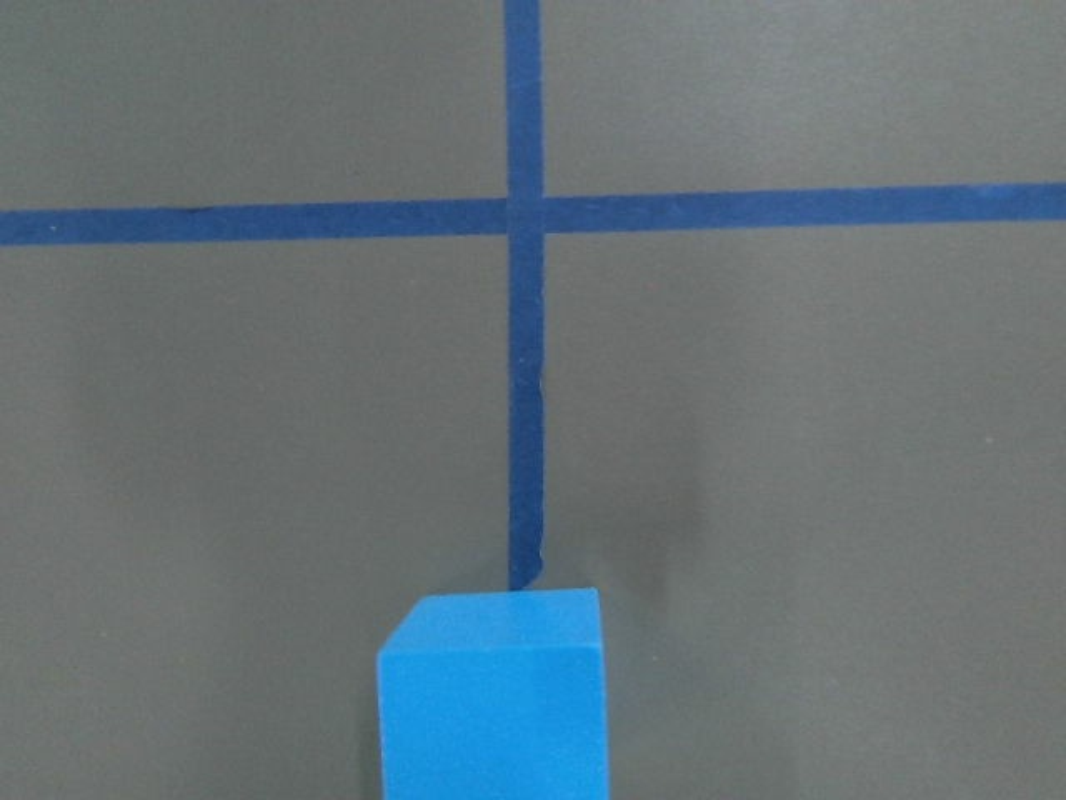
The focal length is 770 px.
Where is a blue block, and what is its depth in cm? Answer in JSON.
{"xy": [490, 679], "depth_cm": 16.8}
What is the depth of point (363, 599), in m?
0.241
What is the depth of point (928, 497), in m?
0.229
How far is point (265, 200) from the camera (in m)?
0.242
